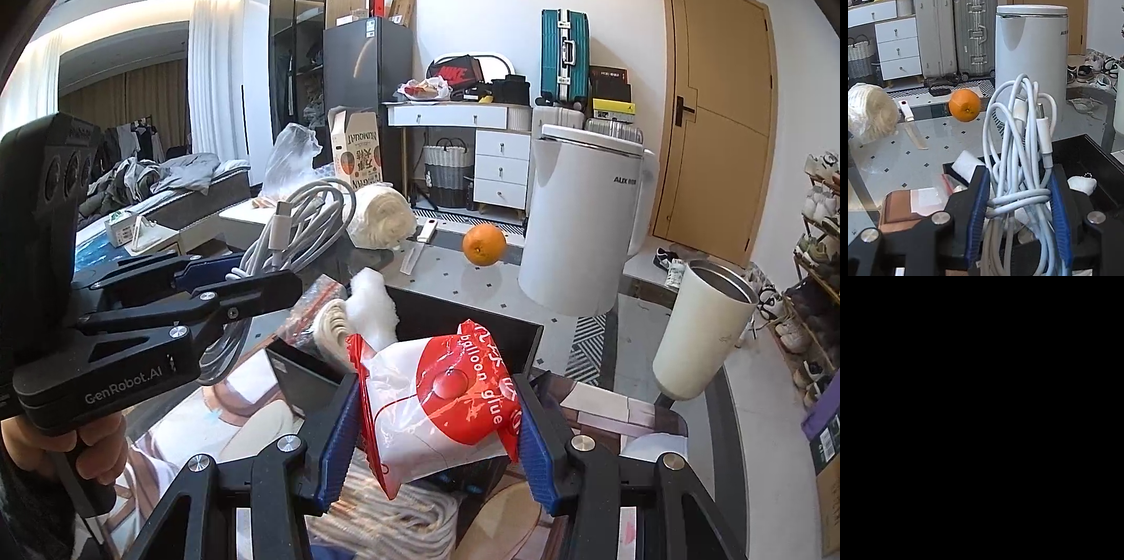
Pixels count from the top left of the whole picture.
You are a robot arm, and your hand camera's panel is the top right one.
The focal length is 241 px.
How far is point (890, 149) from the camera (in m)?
0.380
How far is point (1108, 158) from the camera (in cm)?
25.0
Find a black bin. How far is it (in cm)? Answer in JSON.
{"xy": [1084, 155], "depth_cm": 29.2}
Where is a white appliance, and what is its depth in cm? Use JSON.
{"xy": [1031, 57], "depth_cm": 39.9}
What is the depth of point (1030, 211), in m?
0.109
